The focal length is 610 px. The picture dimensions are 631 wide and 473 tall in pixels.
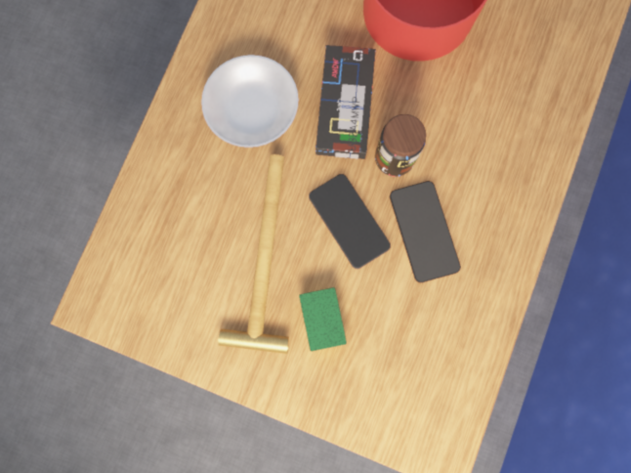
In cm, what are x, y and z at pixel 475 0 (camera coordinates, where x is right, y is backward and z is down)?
(27.5, -105.8, -40.6)

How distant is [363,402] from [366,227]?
0.915 feet

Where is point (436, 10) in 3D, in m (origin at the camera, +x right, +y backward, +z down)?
(0.210, -1.070, -0.395)

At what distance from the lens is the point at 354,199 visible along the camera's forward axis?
101.0cm

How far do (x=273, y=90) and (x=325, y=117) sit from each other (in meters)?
0.111

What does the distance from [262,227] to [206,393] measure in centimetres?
76.6

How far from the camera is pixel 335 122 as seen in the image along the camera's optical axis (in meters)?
1.003

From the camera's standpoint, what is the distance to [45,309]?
1629mm

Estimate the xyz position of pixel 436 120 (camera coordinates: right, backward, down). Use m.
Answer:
(0.204, -1.041, -0.196)

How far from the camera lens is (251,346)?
0.956m

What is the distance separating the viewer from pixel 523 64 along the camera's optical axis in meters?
1.057

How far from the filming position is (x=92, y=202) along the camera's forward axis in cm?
167.8

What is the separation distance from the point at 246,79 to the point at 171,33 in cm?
84.0

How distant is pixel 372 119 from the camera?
104.2cm

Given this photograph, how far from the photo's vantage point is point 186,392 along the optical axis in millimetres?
1593

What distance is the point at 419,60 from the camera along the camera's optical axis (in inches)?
41.53

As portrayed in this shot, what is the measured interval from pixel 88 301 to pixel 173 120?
1.105 feet

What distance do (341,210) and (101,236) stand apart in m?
0.404
